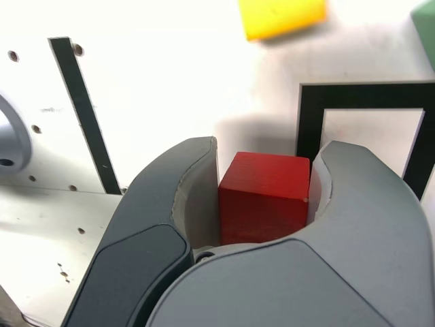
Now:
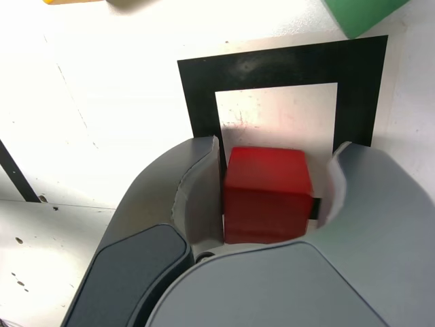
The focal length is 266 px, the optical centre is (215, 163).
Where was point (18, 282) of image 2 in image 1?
[61, 273]
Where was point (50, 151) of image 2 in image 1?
[151, 149]
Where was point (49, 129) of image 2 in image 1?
[158, 130]
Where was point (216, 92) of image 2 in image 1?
[326, 110]
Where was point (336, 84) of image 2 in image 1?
[421, 109]
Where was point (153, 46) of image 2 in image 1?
[284, 72]
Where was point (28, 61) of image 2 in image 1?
[161, 73]
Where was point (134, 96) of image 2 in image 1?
[253, 108]
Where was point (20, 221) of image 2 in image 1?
[91, 212]
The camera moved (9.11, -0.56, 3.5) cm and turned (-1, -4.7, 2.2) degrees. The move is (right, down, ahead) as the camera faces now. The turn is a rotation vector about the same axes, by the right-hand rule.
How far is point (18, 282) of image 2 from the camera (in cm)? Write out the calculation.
In image 1: (61, 273)
Lens distortion: small
Without the rotation = (61, 273) rotated by (1, 4.7, -2.2) degrees = (94, 268)
Shift in x = 94 - 18 = 76 px
Pixels from centre = 94 - 215 = -121 px
Depth = (focal length * move right - pixels from centre * move ahead) / shift = (266 * 9.11 - (-121) * 3.5) / 76 = (2423.26 - (-423.5)) / 76 = 2846.76 / 76 = 37.5 cm
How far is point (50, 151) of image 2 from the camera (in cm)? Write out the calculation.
In image 1: (151, 149)
Lens distortion: small
Without the rotation = (151, 149) rotated by (1, 4.7, -2.2) degrees = (173, 147)
Shift in x = 173 - 50 = 123 px
Pixels from centre = 173 - 215 = -42 px
Depth = (focal length * move right - pixels from centre * move ahead) / shift = (266 * 9.11 - (-42) * 3.5) / 123 = (2423.26 - (-147)) / 123 = 2570.26 / 123 = 20.9 cm
